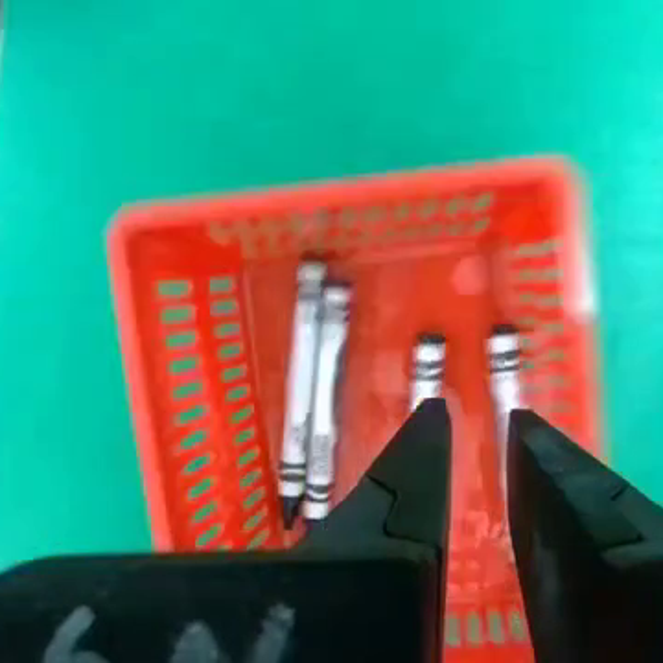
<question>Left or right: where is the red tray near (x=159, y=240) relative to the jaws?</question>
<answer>Left</answer>
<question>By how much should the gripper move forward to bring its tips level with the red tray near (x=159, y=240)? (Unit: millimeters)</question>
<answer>Roughly 56 mm</answer>
